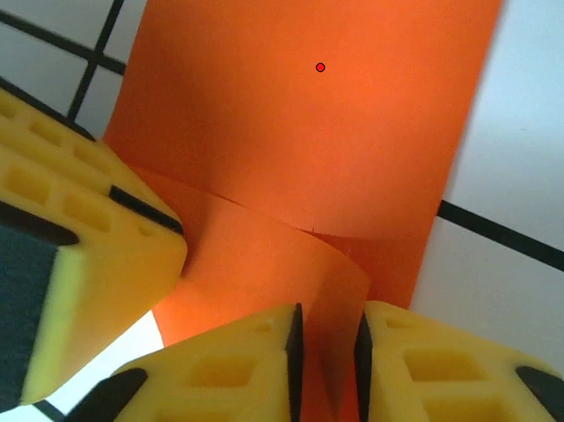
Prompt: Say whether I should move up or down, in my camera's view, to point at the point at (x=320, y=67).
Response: up

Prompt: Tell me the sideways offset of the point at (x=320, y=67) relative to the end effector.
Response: left 2 mm

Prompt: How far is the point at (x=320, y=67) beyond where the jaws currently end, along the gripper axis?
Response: 41 mm

